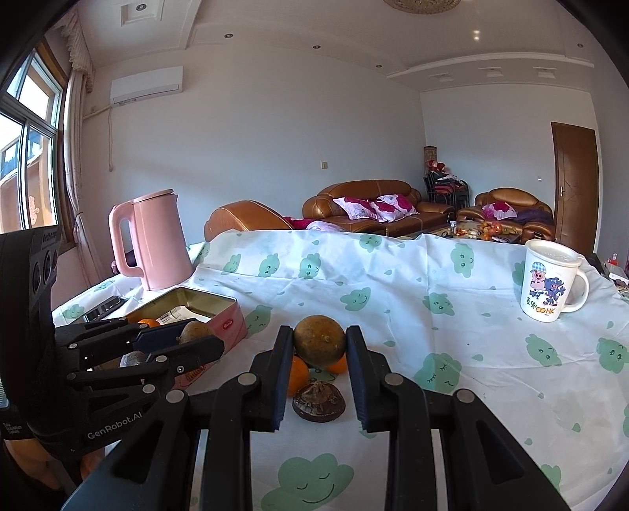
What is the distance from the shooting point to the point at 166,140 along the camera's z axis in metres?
1.810

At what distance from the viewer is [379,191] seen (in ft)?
10.271

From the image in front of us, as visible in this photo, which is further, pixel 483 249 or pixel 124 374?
pixel 483 249

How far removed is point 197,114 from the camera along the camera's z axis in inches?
74.62

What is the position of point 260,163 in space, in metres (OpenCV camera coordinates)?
(-0.639, -1.195, 2.455)

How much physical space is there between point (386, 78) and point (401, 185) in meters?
2.037

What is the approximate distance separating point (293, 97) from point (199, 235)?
200.7cm

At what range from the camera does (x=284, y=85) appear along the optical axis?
7.532 feet

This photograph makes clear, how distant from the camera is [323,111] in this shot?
2.685 meters

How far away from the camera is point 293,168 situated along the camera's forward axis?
269.8cm

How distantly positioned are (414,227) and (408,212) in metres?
0.405

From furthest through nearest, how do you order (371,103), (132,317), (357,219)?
(371,103), (357,219), (132,317)

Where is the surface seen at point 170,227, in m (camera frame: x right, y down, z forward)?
(-0.328, -0.097, 0.458)

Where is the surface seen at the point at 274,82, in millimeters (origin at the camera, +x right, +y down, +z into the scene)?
(-519, -2267, 2217)

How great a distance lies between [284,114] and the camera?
7.972ft

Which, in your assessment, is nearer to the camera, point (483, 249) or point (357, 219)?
point (483, 249)

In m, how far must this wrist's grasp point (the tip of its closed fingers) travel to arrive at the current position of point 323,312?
0.199

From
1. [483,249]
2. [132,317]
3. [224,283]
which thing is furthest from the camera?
[224,283]

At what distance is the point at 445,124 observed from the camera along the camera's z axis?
342.5cm

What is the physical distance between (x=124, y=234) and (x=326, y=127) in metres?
2.699

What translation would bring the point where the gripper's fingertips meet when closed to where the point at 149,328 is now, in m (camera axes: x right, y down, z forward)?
(-0.124, 0.005, 0.012)

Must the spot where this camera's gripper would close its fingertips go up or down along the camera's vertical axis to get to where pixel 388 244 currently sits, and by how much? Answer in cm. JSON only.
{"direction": "up", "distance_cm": 8.4}

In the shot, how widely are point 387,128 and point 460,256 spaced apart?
386.8 cm

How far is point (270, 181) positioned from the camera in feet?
8.476

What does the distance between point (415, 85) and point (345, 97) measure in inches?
69.38

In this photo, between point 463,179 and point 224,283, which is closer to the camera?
point 224,283

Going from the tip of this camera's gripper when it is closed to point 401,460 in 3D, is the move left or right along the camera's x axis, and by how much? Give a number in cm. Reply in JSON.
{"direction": "right", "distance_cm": 2.0}
